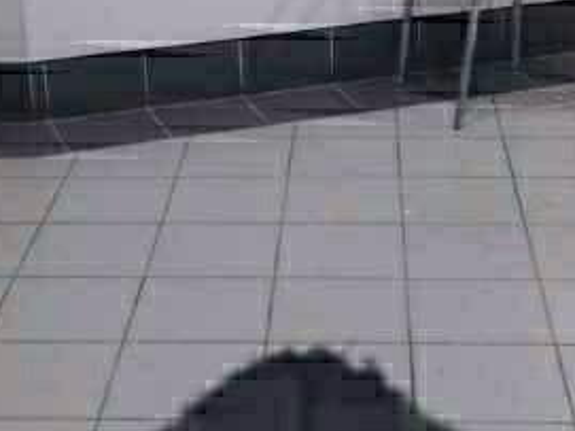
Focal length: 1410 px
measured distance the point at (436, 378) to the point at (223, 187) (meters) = 0.9
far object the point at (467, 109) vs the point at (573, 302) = point at (467, 109)
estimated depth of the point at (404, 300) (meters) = 2.7
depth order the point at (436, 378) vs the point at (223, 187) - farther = point at (223, 187)
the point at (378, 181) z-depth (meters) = 3.2
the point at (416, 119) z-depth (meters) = 3.6
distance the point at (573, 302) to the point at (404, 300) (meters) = 0.3
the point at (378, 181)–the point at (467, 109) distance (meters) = 0.5
